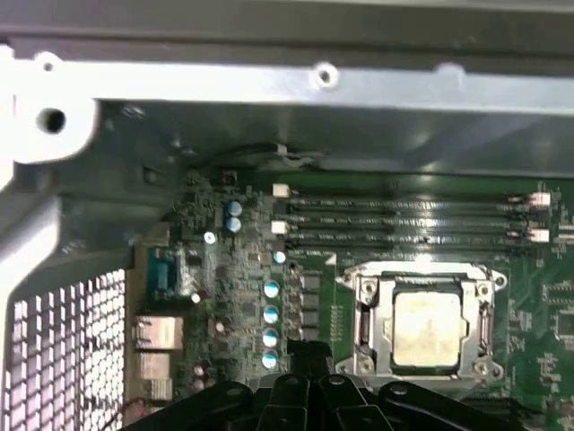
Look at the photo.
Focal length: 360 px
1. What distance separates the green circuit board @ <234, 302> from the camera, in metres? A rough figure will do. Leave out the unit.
0.22
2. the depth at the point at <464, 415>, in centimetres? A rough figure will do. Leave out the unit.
10
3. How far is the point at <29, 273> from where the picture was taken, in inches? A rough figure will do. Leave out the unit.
3
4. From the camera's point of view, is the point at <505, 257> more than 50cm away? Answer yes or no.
no
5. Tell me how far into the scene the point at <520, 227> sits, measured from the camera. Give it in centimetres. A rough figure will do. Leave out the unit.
21
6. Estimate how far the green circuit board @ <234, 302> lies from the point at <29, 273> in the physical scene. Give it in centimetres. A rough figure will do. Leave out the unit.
14
